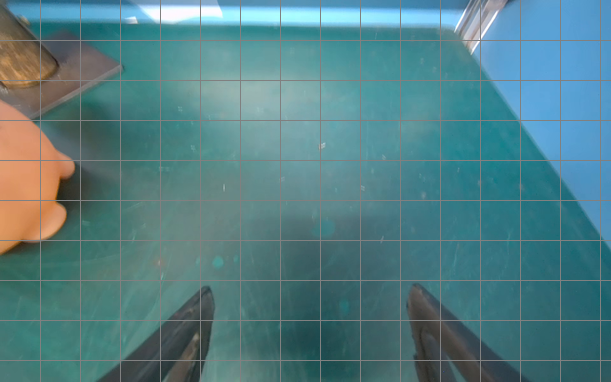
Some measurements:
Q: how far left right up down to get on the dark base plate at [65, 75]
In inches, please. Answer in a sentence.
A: The offset is 11.8 inches to the left and 3.1 inches up.
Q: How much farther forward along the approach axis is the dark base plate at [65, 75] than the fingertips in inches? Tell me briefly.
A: Approximately 8.9 inches.
